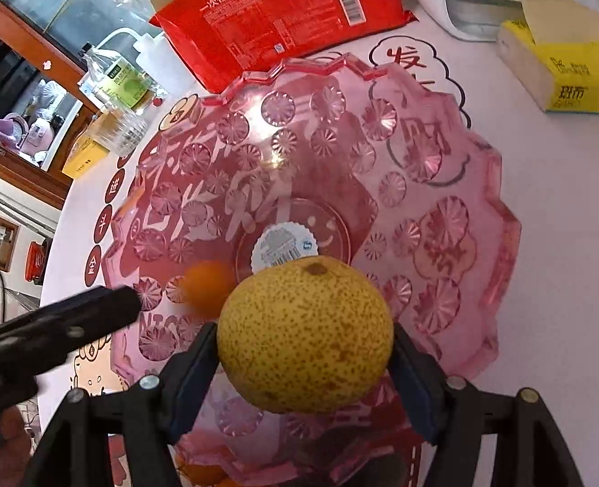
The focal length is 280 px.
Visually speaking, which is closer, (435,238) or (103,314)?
(103,314)

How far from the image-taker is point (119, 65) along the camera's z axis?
13.58 inches

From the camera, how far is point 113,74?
34.5 centimetres

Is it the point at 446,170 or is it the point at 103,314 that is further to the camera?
the point at 446,170

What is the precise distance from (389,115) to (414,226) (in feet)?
0.243

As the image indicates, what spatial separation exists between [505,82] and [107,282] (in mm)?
400

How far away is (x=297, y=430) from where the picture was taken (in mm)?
112

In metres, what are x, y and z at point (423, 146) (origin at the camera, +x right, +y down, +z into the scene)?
(0.072, -0.057, 0.143)

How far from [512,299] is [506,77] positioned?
8.66 inches

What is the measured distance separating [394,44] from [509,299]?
0.291 m

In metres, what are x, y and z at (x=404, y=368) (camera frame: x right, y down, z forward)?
(0.036, 0.042, 0.082)

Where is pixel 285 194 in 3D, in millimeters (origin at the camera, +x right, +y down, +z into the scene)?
(-11, -40, 224)

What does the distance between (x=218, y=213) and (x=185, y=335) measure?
11.1 cm

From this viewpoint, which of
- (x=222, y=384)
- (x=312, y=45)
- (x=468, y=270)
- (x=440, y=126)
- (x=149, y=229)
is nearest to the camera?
(x=468, y=270)

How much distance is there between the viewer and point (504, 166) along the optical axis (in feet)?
0.531

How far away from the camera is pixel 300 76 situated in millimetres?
183

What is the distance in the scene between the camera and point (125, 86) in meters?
0.377

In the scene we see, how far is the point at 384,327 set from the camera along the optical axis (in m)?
0.089

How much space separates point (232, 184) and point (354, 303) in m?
0.184

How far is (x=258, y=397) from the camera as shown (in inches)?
3.24

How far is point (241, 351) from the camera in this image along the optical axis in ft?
0.279

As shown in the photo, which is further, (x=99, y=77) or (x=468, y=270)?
(x=99, y=77)

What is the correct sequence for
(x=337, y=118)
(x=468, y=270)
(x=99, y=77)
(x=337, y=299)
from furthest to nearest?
(x=99, y=77), (x=337, y=118), (x=468, y=270), (x=337, y=299)
